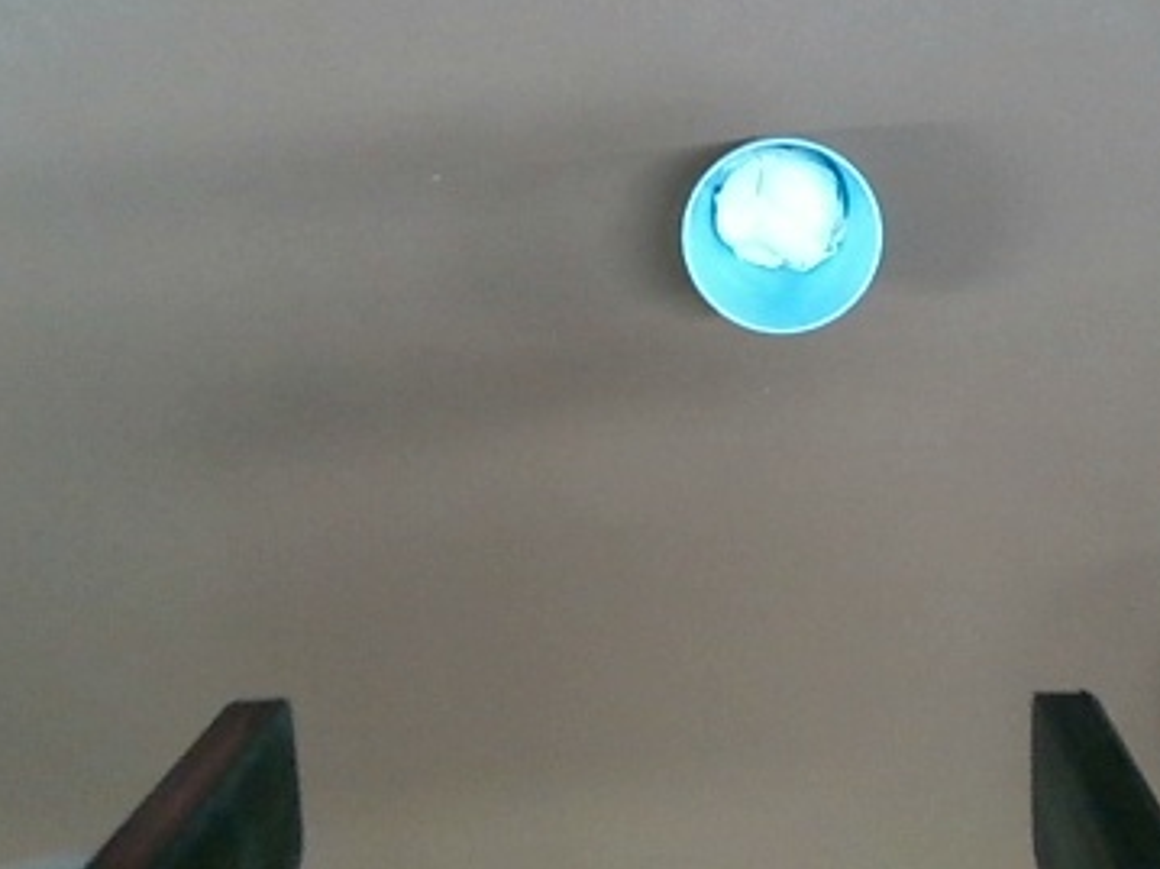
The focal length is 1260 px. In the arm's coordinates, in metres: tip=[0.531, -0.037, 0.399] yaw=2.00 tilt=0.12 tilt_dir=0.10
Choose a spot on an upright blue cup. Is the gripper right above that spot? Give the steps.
Upright blue cup: pixel (783, 237)
Where the gripper would land: (752, 188)
Gap right in the picture ~ 0.013 m
Gap up in the picture ~ -0.021 m
Picture right, in the arm's axes = (cos(yaw), sin(yaw)) = (cos(2.00), sin(2.00)) = (-0.416, 0.909)
Picture up, in the arm's axes = (-sin(yaw), cos(yaw)) = (-0.909, -0.416)
Move = gap right * picture right + gap up * picture up = 0.013 * (-0.416, 0.909) + (-0.021) * (-0.909, -0.416) = (0.014, 0.021) m
New position = tip + move = (0.531, -0.037) + (0.014, 0.021) = (0.545, -0.016) m
Distance to move = sqrt(0.014**2 + 0.021**2) = 0.025 m
Lined up (within 0.02 m)? 0.025 >= 0.02, so no
